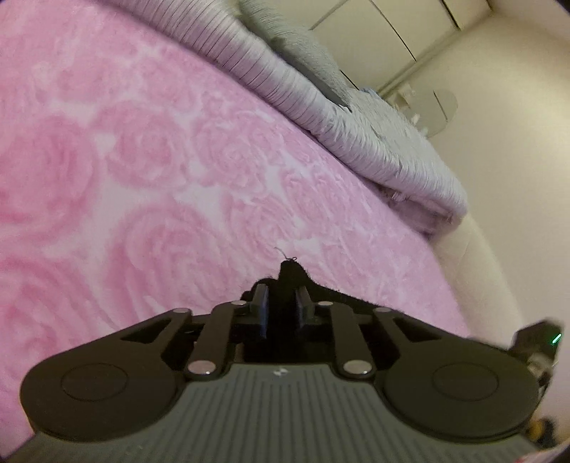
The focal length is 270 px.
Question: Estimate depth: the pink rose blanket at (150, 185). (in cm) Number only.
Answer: 20.5

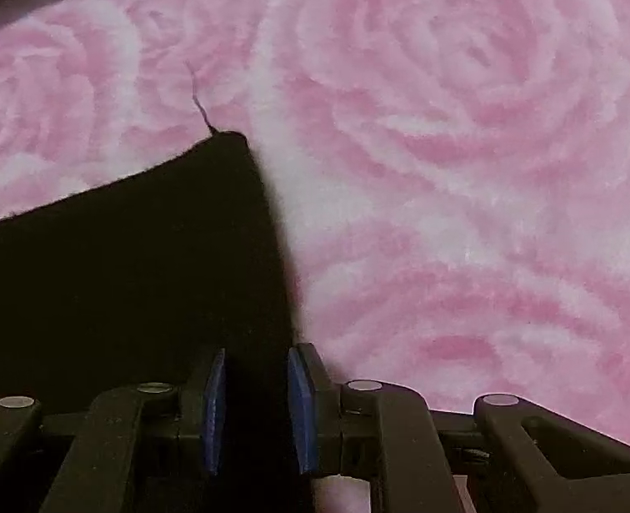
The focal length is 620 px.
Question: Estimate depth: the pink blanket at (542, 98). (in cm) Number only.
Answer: 20.3

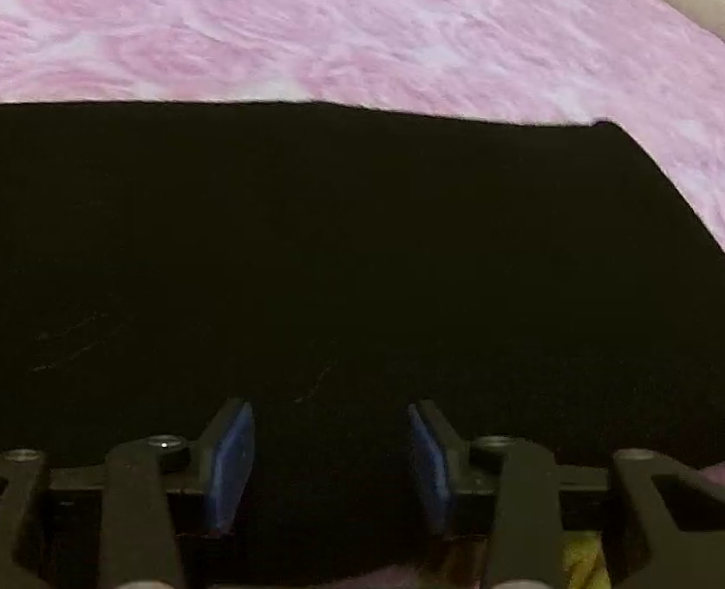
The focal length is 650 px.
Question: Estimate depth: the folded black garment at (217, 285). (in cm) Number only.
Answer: 22.0

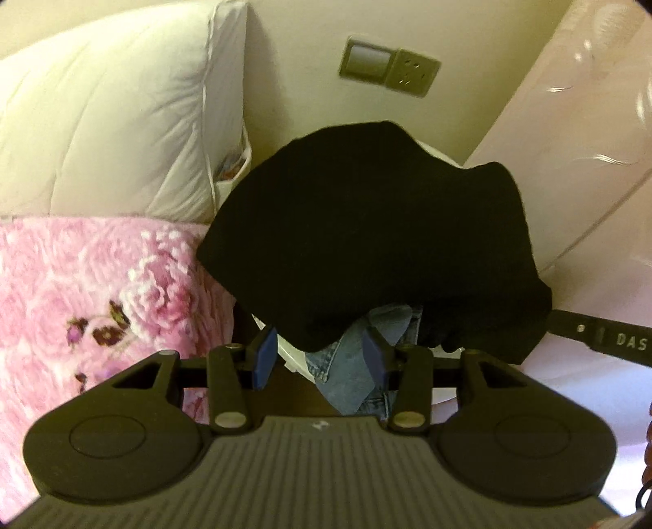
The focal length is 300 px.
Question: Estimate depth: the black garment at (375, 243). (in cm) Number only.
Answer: 29.8

